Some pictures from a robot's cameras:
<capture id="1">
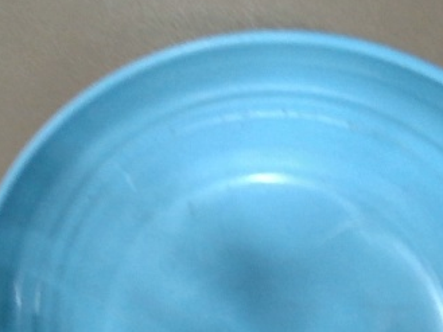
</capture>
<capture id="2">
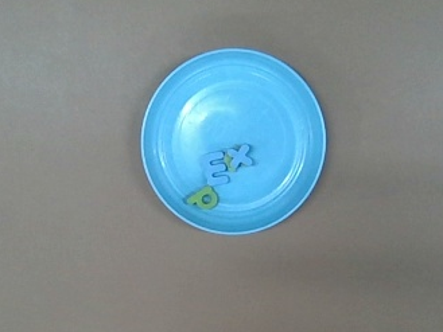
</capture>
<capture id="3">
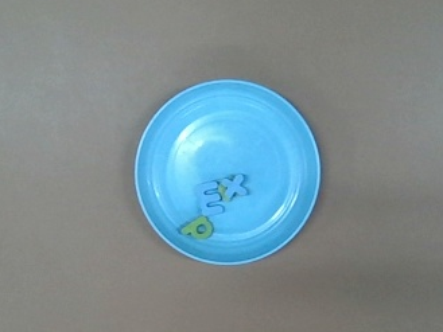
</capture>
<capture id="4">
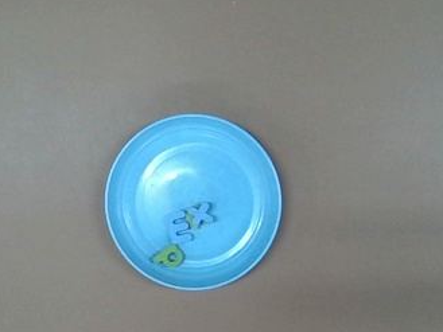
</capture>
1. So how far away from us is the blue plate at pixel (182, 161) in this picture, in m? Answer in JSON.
{"estimate_m": 0.610}
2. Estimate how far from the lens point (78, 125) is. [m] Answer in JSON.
{"estimate_m": 0.617}
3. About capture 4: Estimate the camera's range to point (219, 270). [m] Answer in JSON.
{"estimate_m": 0.600}
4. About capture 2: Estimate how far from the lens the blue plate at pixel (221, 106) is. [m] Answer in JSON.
{"estimate_m": 0.589}
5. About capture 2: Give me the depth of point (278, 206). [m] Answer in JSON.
{"estimate_m": 0.590}
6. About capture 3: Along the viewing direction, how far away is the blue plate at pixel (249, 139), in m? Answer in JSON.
{"estimate_m": 0.586}
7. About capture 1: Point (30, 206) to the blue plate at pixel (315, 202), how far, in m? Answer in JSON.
{"estimate_m": 0.093}
